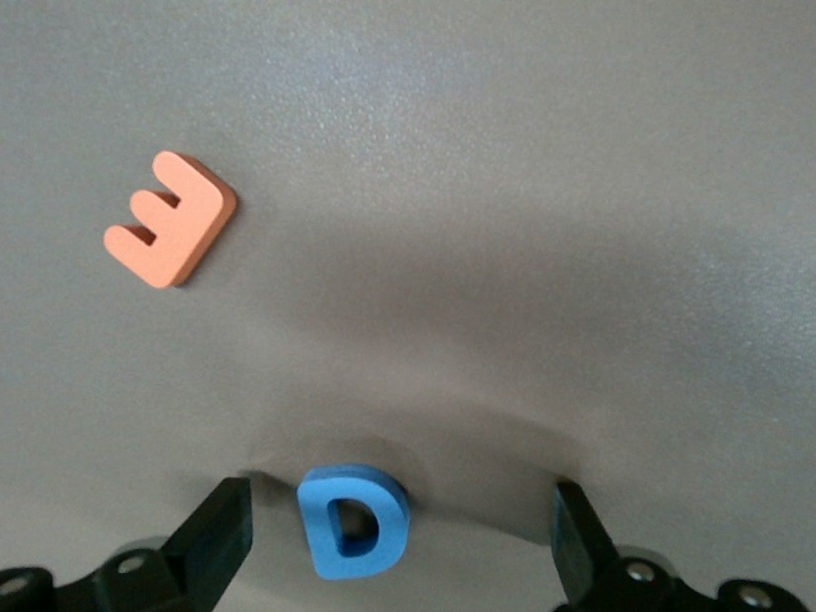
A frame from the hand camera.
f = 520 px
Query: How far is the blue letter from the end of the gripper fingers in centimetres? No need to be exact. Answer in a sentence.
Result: The separation between the fingertips and the blue letter measures 3 cm.
